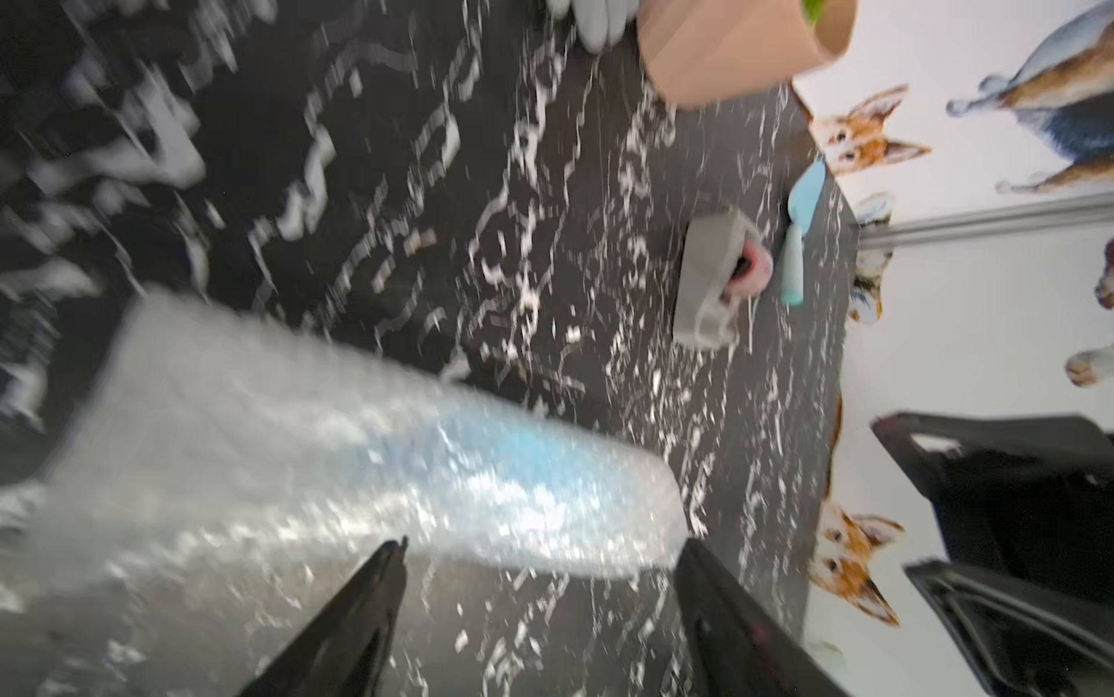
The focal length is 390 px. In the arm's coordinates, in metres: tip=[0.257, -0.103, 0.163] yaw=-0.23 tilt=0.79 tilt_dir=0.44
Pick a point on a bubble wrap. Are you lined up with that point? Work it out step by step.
Bubble wrap: at (528, 487)
Going straight down, the gripper lands at: (375, 438)
Offset right in the image ~ 0.058 m
Offset up in the image ~ -0.021 m
Image right, in the arm's axes = (cos(yaw), sin(yaw)) = (cos(-0.23), sin(-0.23)) = (0.974, -0.228)
Image up, in the arm's axes = (-sin(yaw), cos(yaw)) = (0.228, 0.974)
Move = offset right * image right + offset up * image up = 0.058 * (0.974, -0.228) + (-0.021) * (0.228, 0.974) = (0.052, -0.034) m
Goal = tip + move = (0.257, -0.103) + (0.052, -0.034) = (0.309, -0.137) m
Length of the move = sqrt(0.052**2 + (-0.034)**2) = 0.062 m
Lined up (within 0.02 m)? 0.062 >= 0.02, so no
